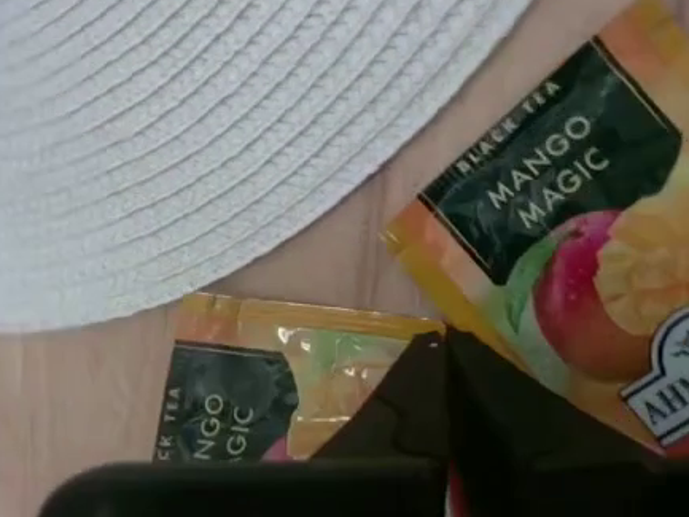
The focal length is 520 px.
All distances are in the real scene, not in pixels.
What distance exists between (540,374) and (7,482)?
143mm

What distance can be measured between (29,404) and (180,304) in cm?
5.6

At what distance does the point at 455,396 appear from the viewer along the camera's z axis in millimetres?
84

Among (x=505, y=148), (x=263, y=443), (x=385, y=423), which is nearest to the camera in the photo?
(x=385, y=423)

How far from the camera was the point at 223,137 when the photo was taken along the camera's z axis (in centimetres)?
10.5

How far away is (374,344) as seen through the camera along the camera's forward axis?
0.10 m

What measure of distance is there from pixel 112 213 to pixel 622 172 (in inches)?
4.06

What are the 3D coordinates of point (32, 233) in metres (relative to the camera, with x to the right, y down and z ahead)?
(-0.072, -0.006, 0.125)

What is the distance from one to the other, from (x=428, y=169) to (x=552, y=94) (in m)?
0.03

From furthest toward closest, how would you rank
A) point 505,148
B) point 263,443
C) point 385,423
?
point 263,443 → point 505,148 → point 385,423

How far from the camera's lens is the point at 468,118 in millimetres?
89

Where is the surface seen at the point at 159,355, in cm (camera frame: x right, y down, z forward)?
(-4.1, 2.2, 12.1)

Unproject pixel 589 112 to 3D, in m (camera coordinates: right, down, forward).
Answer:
(0.041, -0.024, 0.082)

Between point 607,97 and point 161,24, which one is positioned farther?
point 161,24

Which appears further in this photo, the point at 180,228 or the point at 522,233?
the point at 180,228

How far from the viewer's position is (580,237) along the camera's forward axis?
84mm

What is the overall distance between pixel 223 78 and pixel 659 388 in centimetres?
9.8

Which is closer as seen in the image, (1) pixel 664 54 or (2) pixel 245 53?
(1) pixel 664 54

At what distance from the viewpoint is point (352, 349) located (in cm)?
10.4

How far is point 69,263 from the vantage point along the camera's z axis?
0.12 m

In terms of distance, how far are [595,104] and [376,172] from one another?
0.130 ft

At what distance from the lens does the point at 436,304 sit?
97 millimetres

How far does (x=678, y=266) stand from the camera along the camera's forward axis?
7.9cm
